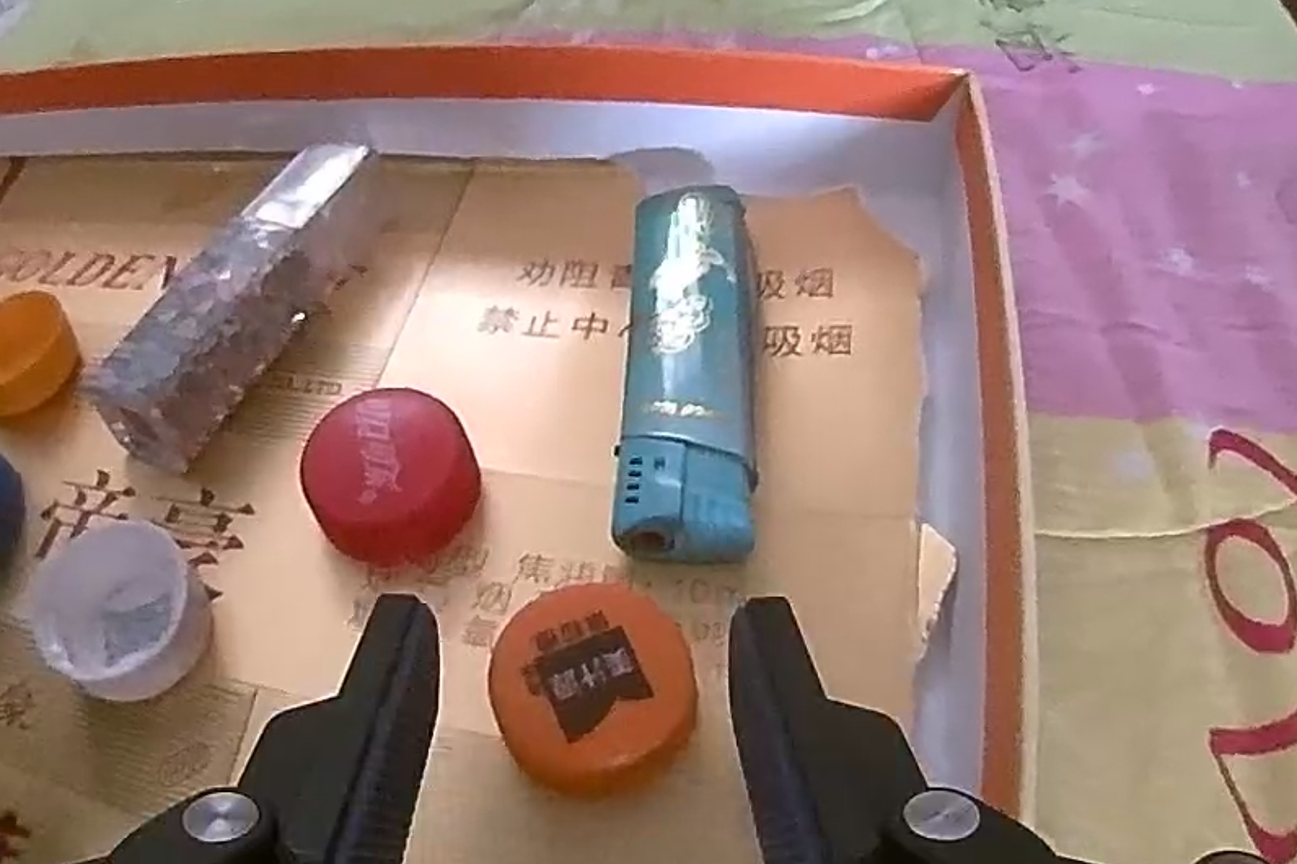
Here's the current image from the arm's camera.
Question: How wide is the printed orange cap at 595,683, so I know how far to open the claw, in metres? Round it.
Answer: 0.03 metres

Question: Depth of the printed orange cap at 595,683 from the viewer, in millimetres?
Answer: 134 millimetres

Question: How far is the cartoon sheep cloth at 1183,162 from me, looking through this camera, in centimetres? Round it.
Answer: 22 centimetres

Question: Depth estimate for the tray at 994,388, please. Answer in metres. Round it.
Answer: 0.15 metres

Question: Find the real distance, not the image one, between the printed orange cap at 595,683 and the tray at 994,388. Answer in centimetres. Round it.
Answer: 8 centimetres

